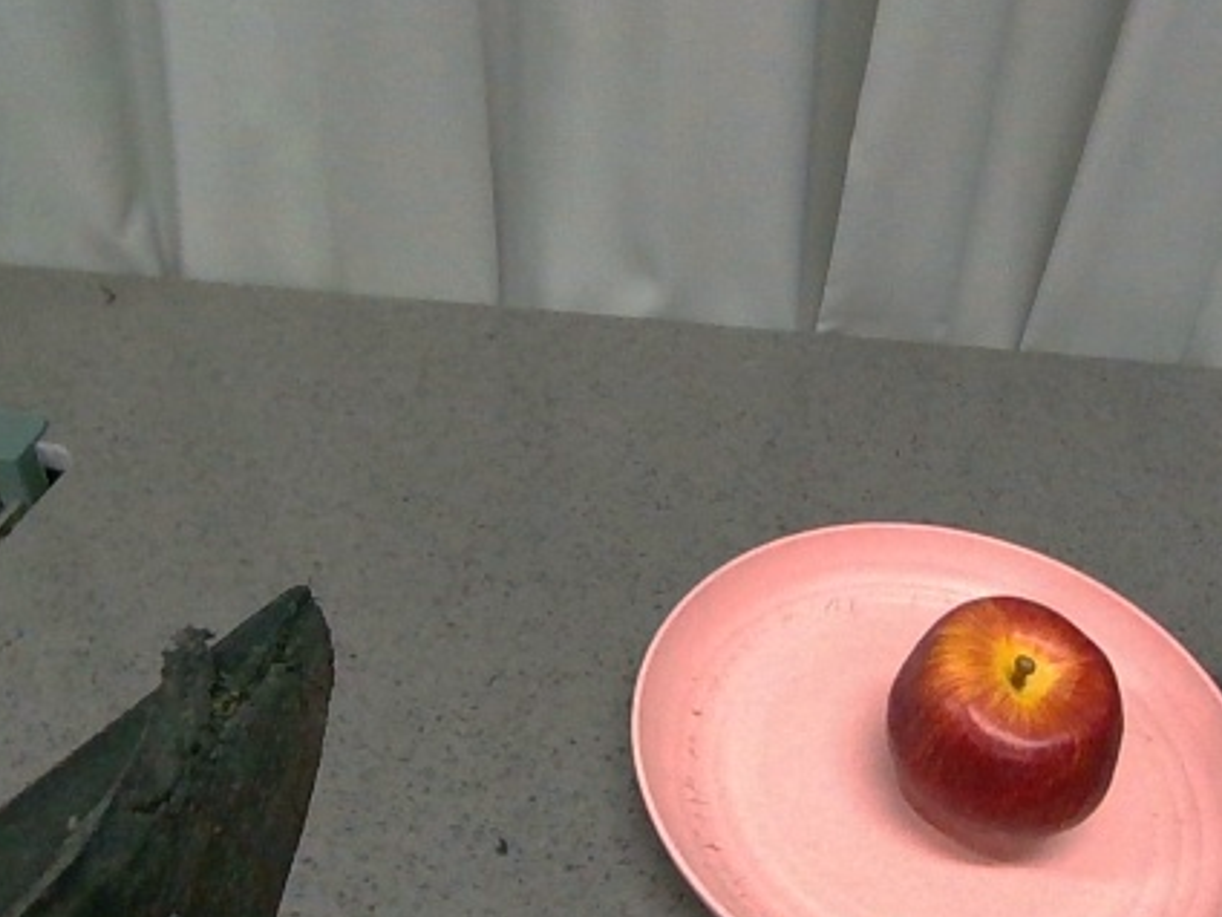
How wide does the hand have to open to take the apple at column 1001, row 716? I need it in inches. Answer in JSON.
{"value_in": 2.9}
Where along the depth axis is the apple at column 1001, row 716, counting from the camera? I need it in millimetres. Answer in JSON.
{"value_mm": 370}
